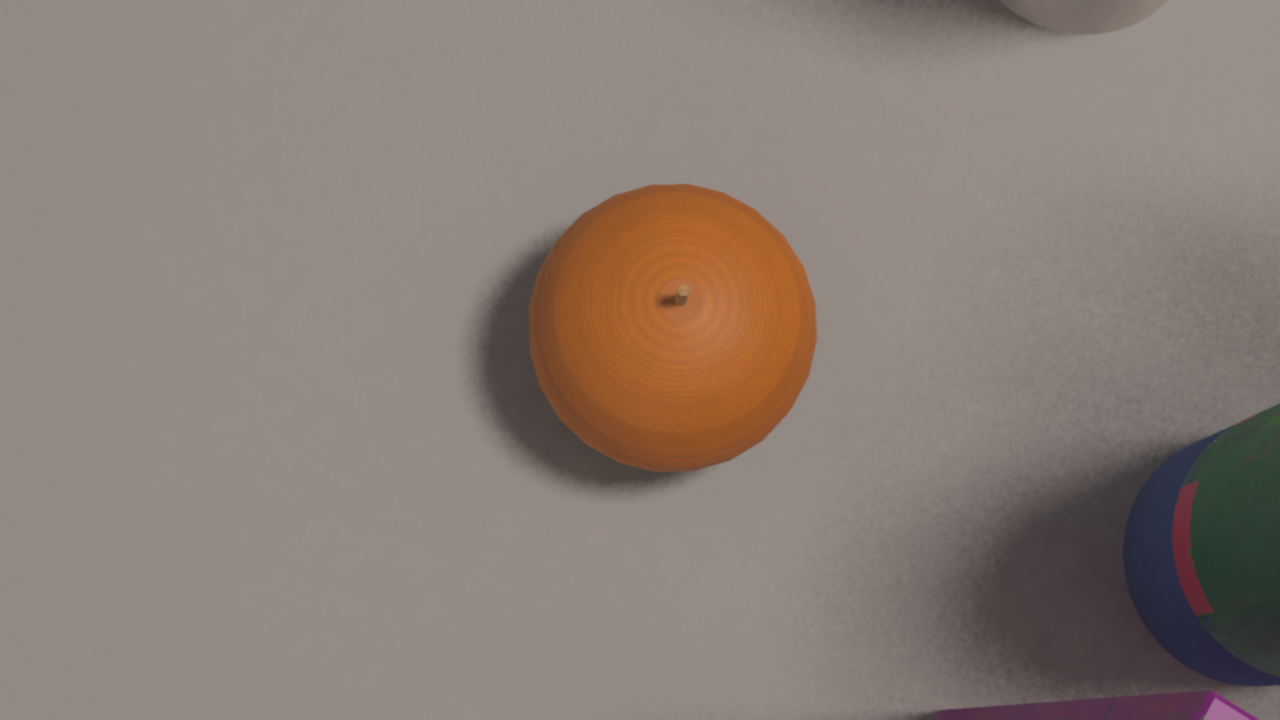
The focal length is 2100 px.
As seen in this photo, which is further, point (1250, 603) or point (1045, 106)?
point (1045, 106)

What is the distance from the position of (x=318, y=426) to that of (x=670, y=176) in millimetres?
103

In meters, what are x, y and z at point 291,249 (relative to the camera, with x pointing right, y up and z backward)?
(-0.083, 0.026, -0.500)

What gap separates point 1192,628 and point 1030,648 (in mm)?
43

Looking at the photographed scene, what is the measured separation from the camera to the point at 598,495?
1.618ft

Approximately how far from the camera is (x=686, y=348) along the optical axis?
17.35 inches

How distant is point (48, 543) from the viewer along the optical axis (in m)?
0.48

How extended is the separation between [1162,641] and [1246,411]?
2.37 inches

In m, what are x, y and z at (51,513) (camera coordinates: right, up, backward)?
(-0.136, -0.036, -0.487)

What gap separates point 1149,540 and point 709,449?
0.342ft

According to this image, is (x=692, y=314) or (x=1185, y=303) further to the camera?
(x=1185, y=303)

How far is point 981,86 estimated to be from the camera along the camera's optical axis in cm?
51.5

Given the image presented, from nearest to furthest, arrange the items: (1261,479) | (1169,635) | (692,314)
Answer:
1. (1261,479)
2. (692,314)
3. (1169,635)

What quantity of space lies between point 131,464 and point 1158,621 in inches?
9.46

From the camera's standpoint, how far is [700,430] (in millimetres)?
448

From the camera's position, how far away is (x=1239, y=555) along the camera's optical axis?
41.5 centimetres

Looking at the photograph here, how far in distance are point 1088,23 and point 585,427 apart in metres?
0.16

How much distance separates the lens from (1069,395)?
50.2 cm

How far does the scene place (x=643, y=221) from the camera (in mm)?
449

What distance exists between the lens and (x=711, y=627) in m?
0.49

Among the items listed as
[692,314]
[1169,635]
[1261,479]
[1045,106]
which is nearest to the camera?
[1261,479]

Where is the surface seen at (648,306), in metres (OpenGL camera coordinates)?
(0.002, 0.011, -0.441)
